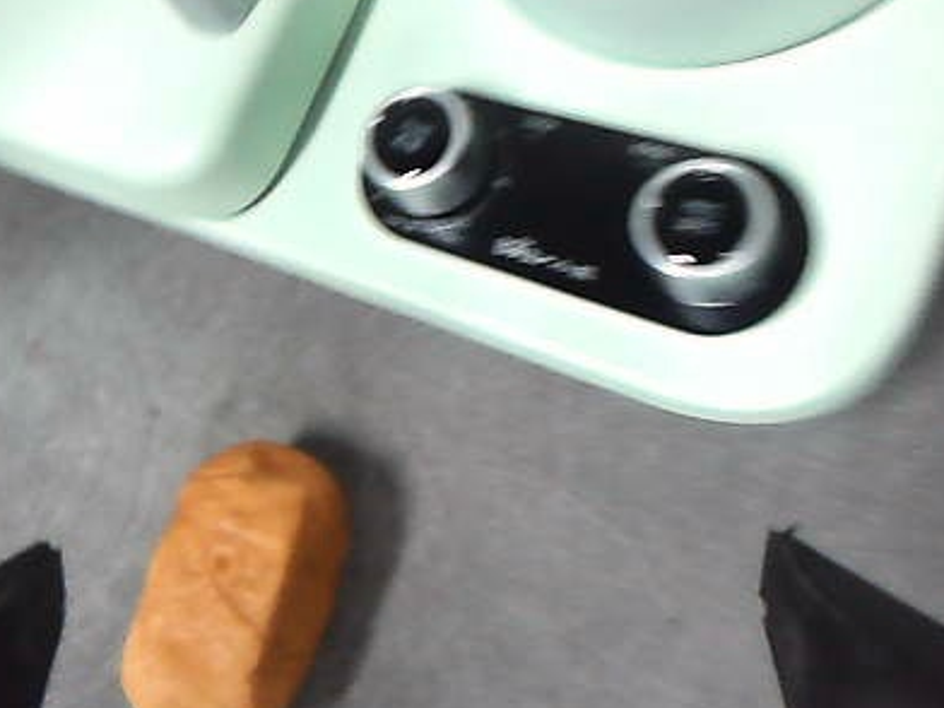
The lateral shift required before the jaws line up with the potato is 52 mm left.
